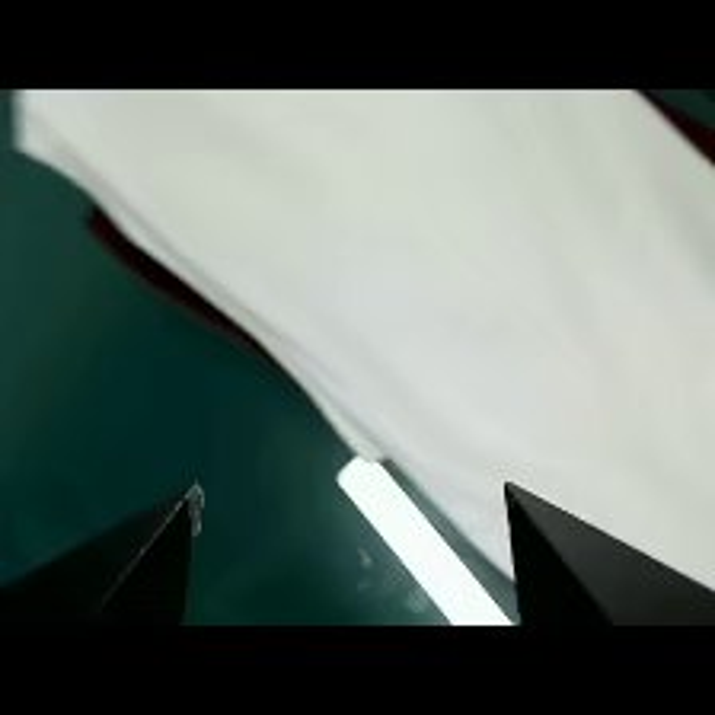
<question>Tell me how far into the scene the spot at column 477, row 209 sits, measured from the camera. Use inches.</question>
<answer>The spot at column 477, row 209 sits about 15.4 inches away.</answer>
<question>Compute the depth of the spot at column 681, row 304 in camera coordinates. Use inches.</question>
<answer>Close to 14.2 inches.</answer>
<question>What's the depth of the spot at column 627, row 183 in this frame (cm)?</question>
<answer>Estimated at 36.4 centimeters.</answer>
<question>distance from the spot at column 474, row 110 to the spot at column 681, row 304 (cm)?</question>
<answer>14.5 centimeters or so.</answer>
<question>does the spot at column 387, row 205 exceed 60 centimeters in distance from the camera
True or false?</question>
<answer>false</answer>
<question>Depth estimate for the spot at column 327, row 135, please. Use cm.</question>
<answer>Depth: 40.9 centimeters.</answer>
